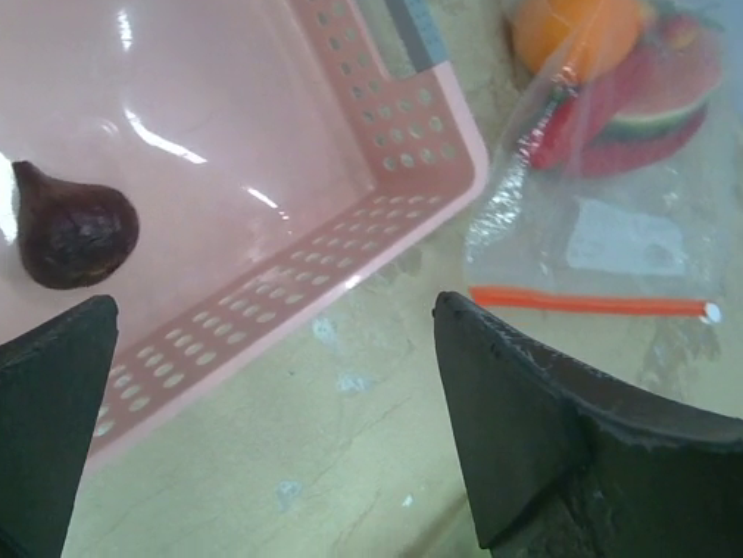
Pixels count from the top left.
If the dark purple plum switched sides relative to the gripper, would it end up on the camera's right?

yes

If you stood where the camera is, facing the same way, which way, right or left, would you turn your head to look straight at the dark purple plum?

left

